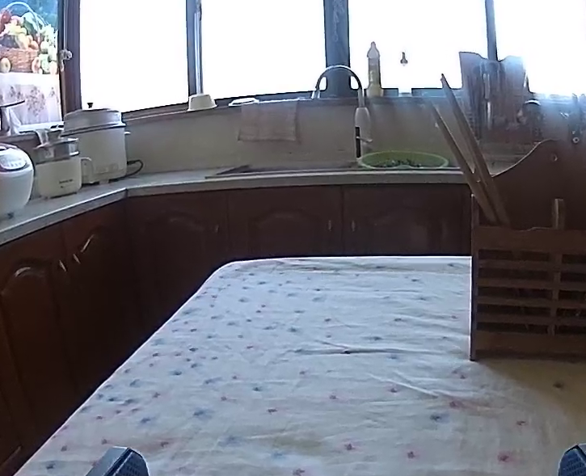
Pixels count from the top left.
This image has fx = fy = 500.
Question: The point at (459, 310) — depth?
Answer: 49.6 centimeters

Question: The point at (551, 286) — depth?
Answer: 35.8 centimeters

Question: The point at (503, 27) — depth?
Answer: 190.0 centimeters

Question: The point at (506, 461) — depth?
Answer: 25.4 centimeters

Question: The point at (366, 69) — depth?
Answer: 189.4 centimeters

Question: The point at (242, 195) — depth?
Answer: 151.1 centimeters

